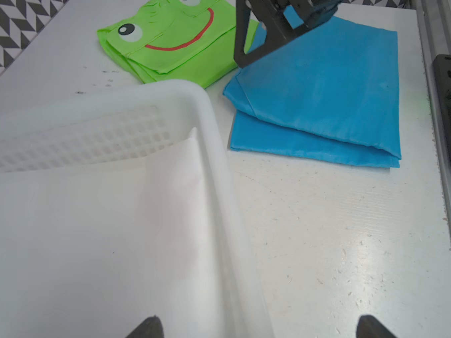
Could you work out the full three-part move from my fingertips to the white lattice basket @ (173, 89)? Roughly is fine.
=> 7 centimeters left / 7 centimeters up / 18 centimeters forward
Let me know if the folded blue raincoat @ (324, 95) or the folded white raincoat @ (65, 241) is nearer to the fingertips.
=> the folded white raincoat
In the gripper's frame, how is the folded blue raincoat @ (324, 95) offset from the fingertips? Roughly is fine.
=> 12 centimeters right / 5 centimeters up / 27 centimeters forward
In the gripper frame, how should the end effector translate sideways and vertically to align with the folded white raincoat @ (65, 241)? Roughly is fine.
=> 19 centimeters left / 8 centimeters down
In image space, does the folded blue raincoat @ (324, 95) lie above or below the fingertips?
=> above
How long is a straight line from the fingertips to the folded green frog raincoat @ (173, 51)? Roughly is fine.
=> 38 centimeters
